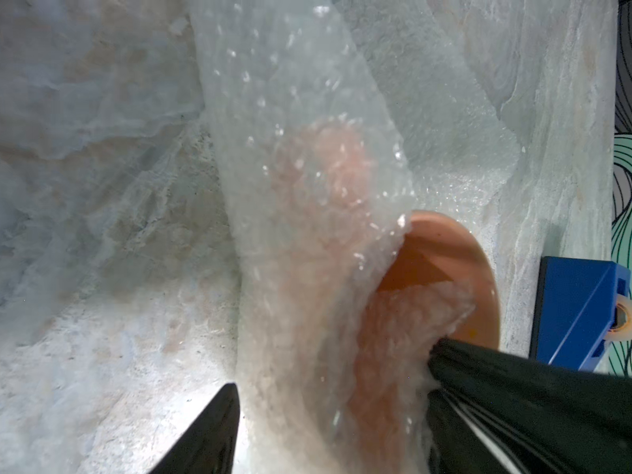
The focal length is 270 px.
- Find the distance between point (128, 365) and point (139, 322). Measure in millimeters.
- around 19mm
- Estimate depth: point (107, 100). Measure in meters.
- around 0.13m
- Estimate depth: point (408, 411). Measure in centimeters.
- around 9cm
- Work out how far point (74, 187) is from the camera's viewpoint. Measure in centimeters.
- around 12cm
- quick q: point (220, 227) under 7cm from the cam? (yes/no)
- no
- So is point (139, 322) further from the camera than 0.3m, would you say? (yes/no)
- no
